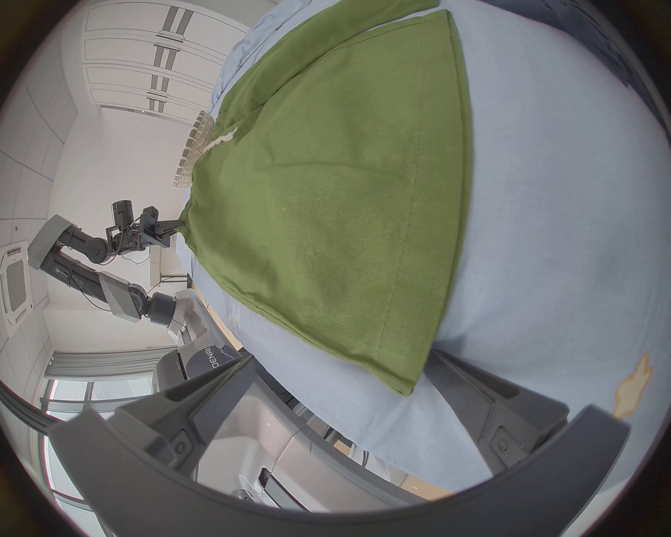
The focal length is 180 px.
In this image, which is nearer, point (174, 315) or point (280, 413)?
point (280, 413)

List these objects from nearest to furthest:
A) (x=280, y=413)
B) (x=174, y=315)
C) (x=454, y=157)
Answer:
(x=454, y=157)
(x=280, y=413)
(x=174, y=315)

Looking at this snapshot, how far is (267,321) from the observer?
0.152 m

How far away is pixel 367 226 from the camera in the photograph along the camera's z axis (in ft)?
0.282

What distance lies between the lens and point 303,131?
0.107 m

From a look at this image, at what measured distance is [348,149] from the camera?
9.1 centimetres

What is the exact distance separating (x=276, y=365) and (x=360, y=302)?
109 millimetres

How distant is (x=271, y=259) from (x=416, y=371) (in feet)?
0.412

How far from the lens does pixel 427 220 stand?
7.0 centimetres

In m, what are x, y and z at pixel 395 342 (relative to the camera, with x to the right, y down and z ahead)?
(0.028, 0.033, 0.077)

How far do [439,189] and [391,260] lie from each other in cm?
3.8

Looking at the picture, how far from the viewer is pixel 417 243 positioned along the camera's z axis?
0.073 metres

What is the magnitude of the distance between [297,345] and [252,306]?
0.062 meters

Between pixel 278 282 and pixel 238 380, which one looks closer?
pixel 238 380

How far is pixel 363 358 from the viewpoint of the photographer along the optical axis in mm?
88

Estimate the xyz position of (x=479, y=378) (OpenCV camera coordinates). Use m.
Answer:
(0.057, 0.043, 0.053)

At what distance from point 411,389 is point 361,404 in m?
0.035

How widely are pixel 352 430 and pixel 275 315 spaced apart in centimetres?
9.9

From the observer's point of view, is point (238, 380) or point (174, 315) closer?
point (238, 380)

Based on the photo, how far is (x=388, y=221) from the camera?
0.080 meters

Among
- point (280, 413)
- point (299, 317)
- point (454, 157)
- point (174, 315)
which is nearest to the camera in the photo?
point (454, 157)

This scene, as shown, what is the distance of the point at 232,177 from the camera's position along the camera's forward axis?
179mm

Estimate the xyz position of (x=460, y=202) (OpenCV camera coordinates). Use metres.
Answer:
(0.052, -0.027, 0.063)
